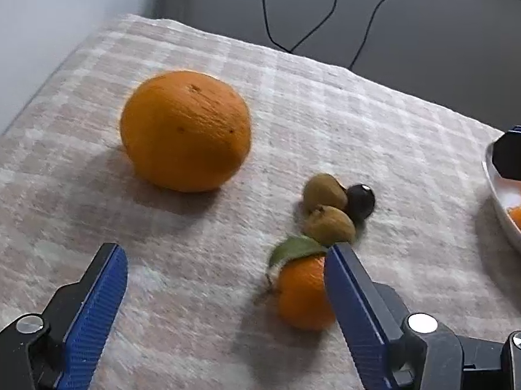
How wide must the gripper open to fit around the large orange located at (x=183, y=124)? A rough figure will do. Spell it out. -> seven centimetres
camera to the dark fruit located at (x=361, y=202) distance pls
A rough figure will do. Spell it out. -> twenty-two centimetres
The large orange located at (x=183, y=124) or the plate: which one is nearer the camera? -> the large orange
